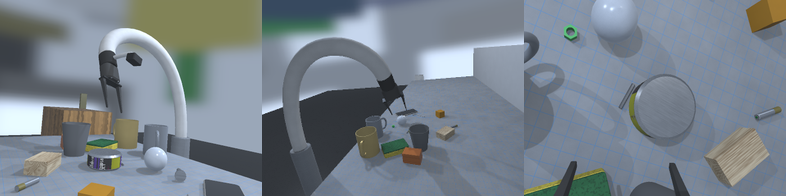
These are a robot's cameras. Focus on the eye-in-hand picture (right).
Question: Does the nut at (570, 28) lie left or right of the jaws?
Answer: left

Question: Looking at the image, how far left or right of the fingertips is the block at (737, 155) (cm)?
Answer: 15.9 cm to the right

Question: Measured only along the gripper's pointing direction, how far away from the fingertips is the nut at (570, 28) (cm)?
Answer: 17.2 cm

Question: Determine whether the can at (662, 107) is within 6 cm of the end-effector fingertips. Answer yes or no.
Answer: no

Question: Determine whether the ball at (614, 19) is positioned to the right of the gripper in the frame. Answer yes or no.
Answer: no

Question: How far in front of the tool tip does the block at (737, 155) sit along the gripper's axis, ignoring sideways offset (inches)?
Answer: 4.9 in

